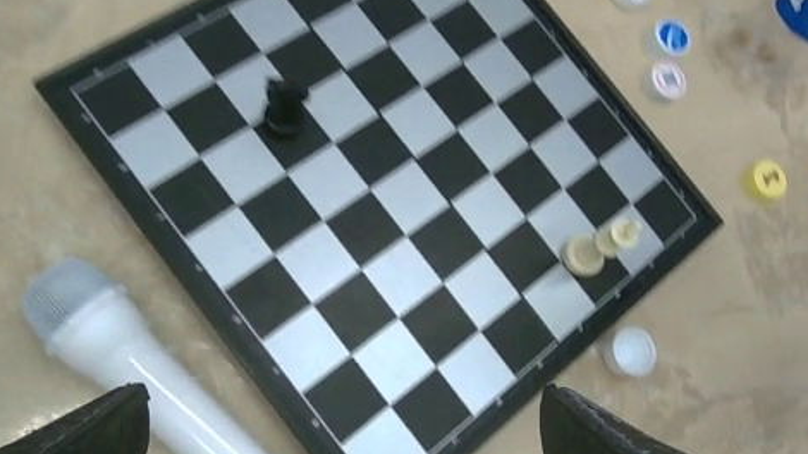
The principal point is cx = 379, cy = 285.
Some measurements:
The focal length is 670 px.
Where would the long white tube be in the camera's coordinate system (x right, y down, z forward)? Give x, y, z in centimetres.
(-14.3, 1.4, 32.2)
